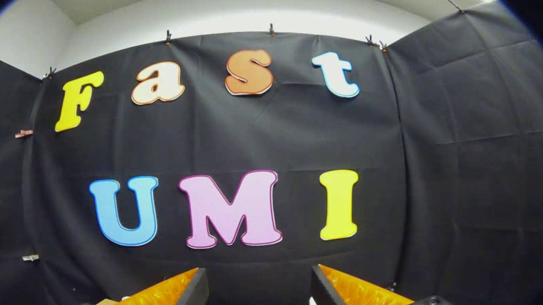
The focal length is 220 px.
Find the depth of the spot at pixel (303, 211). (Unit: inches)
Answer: 33.3in
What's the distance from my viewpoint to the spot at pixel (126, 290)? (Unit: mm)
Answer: 666mm
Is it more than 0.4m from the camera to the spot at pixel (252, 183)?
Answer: yes
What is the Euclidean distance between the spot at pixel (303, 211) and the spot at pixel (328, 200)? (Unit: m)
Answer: 0.117m
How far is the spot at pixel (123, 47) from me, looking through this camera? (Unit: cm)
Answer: 93.9cm
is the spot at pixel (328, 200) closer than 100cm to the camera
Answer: yes
